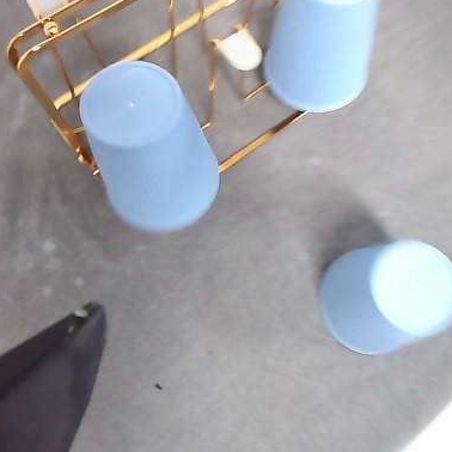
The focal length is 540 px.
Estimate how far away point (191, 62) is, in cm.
48.4
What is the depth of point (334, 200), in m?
0.462
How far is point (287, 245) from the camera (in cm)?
44.6
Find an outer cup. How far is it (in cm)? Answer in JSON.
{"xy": [153, 154], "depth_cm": 30.9}
